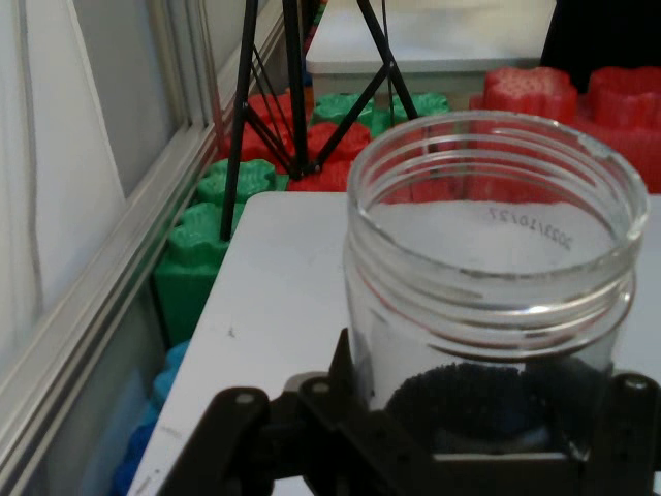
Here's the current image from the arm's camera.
Q: In terms of distance from the camera, does the spot at (223, 57) exceed the spot at (191, 213)? True or false?
A: true
Q: What depth does the camera see the spot at (473, 21) at?
A: 152 cm
Q: Camera-to-spot at (35, 392) range?
A: 59 cm
Q: Please report the distance between the lens and the spot at (163, 58).
A: 103 cm
Q: Pick the farther one: the spot at (104, 336) or the spot at (199, 121).
A: the spot at (199, 121)
